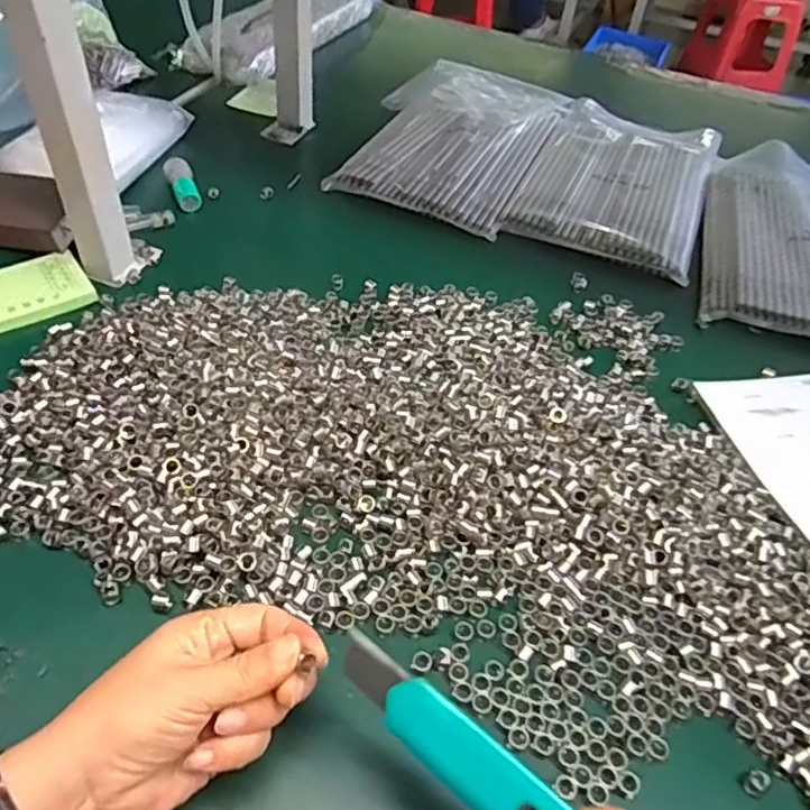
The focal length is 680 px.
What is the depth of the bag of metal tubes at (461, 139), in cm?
77.5
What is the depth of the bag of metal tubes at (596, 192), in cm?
74.4
